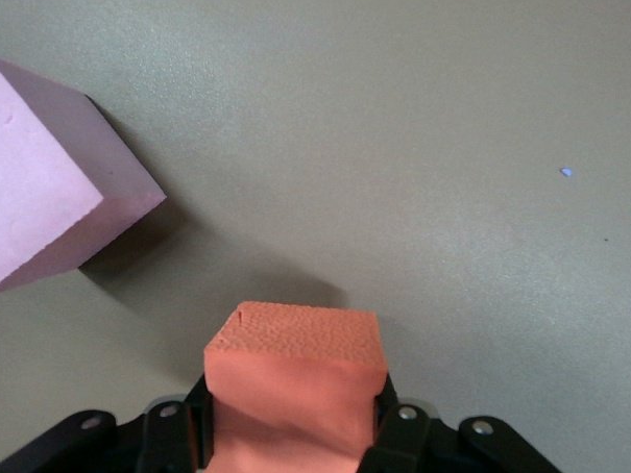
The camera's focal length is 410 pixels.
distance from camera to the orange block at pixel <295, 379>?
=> 125 mm
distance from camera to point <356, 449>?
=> 126 mm
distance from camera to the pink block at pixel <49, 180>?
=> 140 mm
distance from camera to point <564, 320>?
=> 201 mm
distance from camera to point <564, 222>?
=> 196 mm
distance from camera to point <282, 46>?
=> 191 mm
